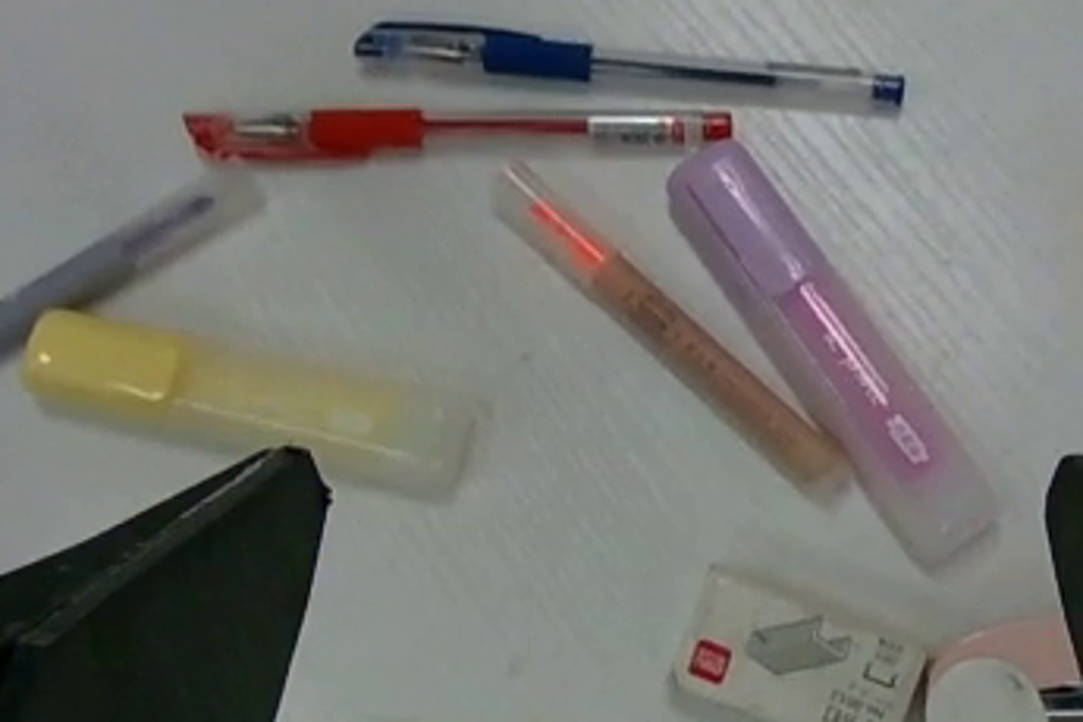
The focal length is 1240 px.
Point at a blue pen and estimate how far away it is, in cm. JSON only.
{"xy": [503, 51], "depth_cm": 33.2}
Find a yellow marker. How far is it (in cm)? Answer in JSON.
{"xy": [378, 428], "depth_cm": 31.3}
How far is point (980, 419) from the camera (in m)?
0.31
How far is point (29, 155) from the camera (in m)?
0.34
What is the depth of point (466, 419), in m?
0.32
